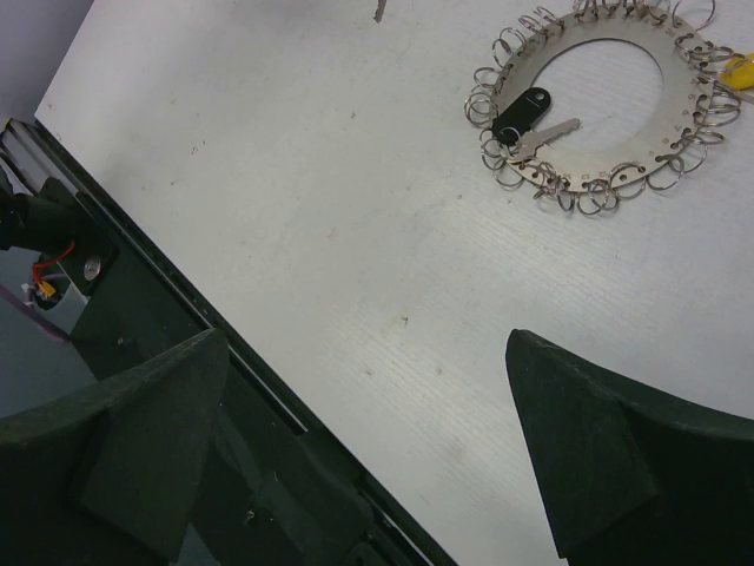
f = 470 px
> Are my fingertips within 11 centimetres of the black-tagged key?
no
